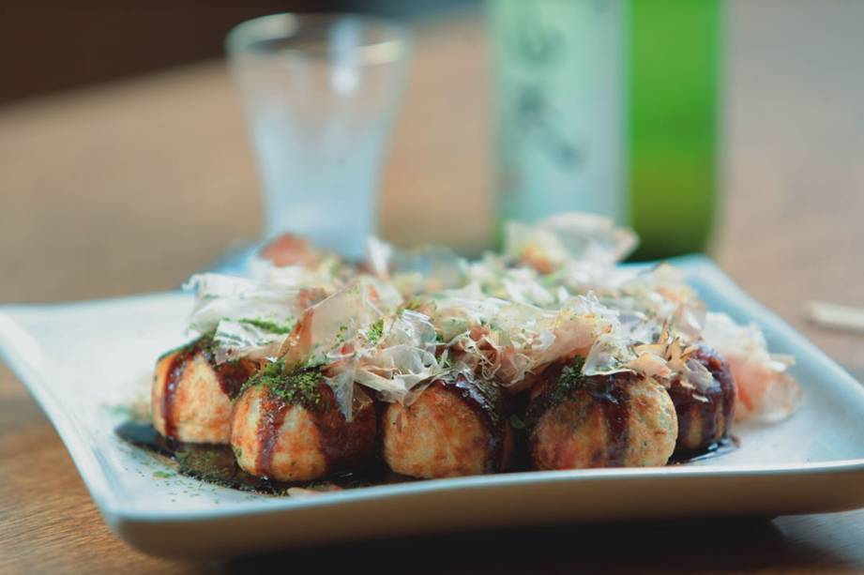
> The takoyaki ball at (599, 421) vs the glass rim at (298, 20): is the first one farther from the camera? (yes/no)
no
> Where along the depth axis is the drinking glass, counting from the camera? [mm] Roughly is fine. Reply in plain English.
Depth: 678mm.
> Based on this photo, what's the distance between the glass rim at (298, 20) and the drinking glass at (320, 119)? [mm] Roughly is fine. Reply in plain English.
Estimated: 60mm.
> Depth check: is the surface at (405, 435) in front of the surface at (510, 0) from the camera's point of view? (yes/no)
yes
